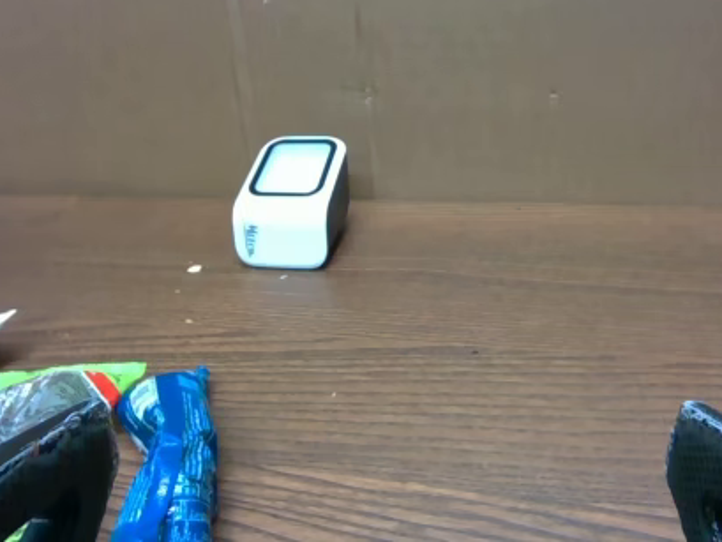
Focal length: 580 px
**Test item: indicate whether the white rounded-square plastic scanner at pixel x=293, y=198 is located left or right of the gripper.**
left

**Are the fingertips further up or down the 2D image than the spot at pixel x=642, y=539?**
up

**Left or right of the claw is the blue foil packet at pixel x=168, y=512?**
left

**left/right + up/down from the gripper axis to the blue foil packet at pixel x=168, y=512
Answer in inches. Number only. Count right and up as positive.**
[-3.9, -5.9]

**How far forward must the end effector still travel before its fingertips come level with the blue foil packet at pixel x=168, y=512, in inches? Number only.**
4.1

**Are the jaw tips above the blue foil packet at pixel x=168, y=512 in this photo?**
yes

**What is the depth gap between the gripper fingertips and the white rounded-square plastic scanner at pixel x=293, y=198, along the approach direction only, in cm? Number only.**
40.5

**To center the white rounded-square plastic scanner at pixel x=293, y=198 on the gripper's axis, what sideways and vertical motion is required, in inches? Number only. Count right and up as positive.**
[-3.5, -4.9]

